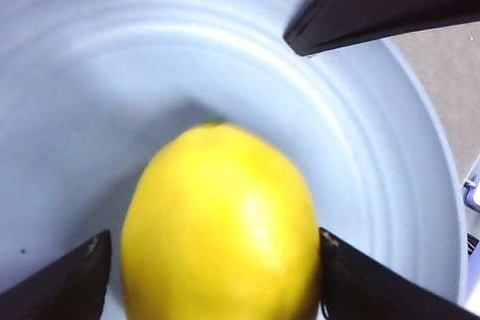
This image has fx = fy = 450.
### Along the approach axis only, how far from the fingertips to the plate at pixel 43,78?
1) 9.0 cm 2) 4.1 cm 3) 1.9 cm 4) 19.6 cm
2)

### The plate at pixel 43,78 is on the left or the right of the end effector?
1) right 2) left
2)

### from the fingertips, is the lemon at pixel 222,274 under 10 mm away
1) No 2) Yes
1)

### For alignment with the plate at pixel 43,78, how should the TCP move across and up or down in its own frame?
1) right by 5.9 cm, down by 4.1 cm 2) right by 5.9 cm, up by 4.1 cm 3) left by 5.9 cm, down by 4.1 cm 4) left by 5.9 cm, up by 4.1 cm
4)

